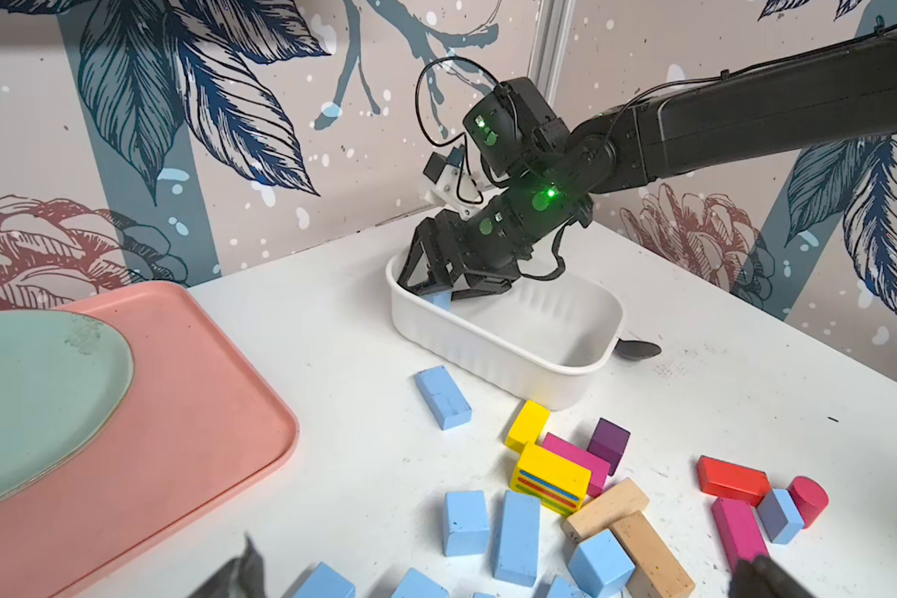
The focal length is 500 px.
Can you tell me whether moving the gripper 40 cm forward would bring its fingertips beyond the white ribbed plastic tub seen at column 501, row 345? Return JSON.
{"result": true}
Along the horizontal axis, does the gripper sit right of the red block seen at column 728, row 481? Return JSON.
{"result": false}
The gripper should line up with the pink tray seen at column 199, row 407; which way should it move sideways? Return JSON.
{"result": "left"}
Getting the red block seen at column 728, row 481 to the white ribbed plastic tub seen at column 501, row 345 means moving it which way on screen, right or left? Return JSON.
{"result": "left"}
